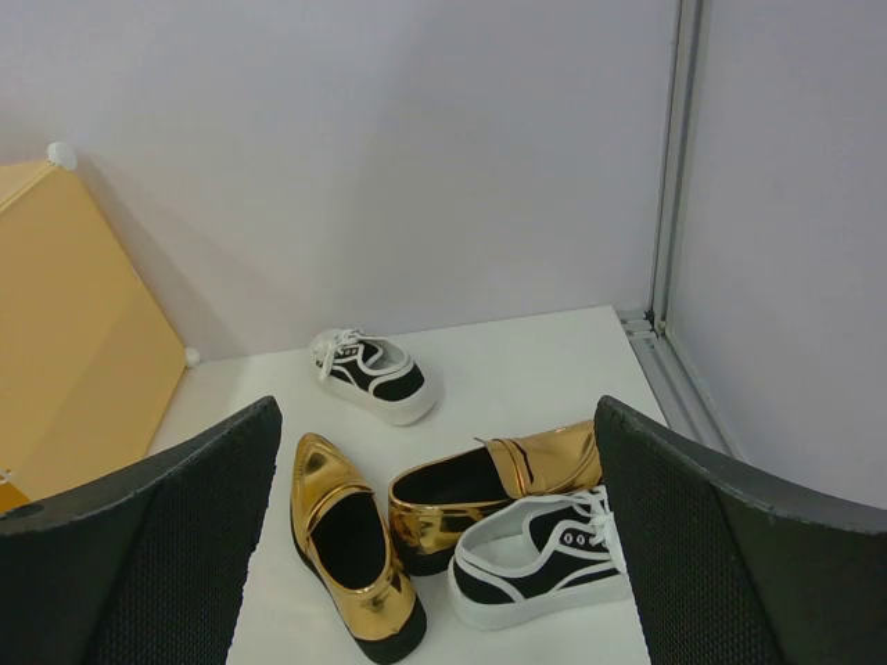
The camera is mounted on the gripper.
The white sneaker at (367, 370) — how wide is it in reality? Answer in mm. around 95 millimetres
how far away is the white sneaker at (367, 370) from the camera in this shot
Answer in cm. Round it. around 72 centimetres
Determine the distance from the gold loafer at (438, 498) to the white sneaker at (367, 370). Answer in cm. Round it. around 23 centimetres
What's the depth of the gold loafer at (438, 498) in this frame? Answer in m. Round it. around 0.54 metres
